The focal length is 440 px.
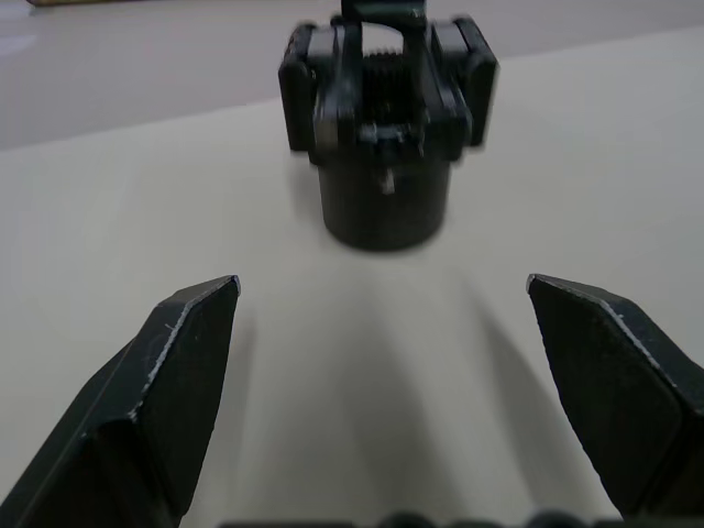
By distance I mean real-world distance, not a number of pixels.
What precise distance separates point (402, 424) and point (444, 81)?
0.086m

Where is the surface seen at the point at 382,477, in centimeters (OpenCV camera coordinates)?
(0.7, 5.0, 9.9)

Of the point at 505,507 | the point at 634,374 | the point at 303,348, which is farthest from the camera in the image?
the point at 303,348

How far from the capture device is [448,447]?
10.3cm

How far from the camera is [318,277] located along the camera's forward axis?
14.7 cm

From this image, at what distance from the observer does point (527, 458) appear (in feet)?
0.326

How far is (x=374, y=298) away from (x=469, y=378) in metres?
0.038

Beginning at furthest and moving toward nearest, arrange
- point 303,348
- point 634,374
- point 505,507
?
point 303,348 → point 505,507 → point 634,374

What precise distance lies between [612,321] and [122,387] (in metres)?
0.077

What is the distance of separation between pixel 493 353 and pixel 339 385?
1.70 inches

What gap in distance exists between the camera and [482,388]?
0.113 m

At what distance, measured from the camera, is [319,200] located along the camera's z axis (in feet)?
0.589

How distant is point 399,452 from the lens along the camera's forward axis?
0.103 metres

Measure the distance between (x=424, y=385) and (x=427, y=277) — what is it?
1.56 inches

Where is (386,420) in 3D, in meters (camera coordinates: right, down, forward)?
(0.009, 0.040, 0.109)

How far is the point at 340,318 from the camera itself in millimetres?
133

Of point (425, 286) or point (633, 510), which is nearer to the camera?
point (633, 510)

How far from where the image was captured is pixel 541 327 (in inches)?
3.81

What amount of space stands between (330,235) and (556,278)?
8.5 centimetres

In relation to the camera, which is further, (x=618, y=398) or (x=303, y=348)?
(x=303, y=348)

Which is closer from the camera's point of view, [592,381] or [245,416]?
[592,381]

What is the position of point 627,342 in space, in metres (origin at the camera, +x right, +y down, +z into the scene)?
(0.044, 0.013, 0.068)

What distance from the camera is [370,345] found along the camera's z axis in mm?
125
